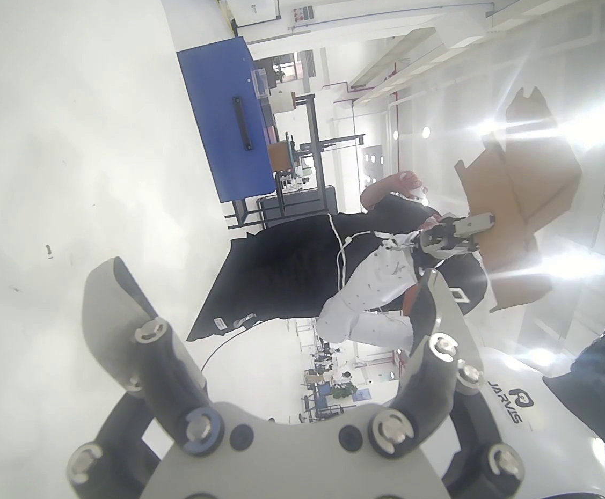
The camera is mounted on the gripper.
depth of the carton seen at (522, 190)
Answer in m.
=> about 0.273 m
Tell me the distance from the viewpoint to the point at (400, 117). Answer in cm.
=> about 695.6 cm
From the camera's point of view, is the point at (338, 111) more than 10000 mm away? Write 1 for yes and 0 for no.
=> 0
